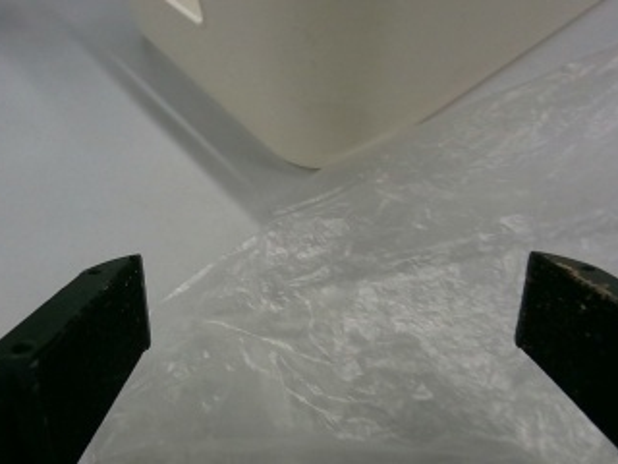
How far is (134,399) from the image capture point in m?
0.132

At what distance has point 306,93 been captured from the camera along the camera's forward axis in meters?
0.142

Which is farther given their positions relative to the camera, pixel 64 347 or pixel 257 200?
pixel 257 200

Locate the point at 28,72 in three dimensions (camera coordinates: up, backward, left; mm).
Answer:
(92, -234, 162)

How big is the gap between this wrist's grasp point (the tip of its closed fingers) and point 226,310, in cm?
5.3

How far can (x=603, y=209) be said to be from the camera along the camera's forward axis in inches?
6.55

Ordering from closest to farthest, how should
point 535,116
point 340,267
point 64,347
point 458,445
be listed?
point 64,347
point 458,445
point 340,267
point 535,116

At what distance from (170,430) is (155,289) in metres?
0.051

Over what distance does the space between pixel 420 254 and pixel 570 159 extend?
0.083 m

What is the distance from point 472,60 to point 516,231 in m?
0.078

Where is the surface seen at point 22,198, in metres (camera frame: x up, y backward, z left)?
(0.015, -0.182, 0.129)

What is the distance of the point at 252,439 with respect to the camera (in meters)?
0.125

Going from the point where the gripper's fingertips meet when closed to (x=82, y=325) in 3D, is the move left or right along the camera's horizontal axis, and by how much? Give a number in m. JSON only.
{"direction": "left", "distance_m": 0.041}

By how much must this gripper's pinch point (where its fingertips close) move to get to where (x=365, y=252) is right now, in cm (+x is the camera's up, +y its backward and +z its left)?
(-0.1, -4.7, -1.7)

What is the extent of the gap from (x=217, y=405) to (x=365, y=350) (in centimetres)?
5.0

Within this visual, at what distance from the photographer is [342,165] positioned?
18.1 centimetres

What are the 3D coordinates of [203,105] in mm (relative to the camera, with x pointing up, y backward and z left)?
(64, -211, 54)

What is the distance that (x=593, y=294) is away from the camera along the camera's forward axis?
0.074 metres

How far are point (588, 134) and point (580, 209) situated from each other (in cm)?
4.4

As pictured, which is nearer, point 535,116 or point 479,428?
point 479,428

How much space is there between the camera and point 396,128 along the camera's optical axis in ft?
0.603

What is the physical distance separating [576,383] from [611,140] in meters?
0.152

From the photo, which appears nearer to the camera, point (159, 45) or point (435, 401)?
point (435, 401)

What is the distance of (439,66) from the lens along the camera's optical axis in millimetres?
169

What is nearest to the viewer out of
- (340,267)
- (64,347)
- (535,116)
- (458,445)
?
(64,347)

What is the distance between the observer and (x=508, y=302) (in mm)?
146

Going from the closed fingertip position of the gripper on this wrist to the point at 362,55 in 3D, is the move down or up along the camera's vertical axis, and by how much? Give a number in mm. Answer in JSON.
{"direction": "up", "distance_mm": 63}
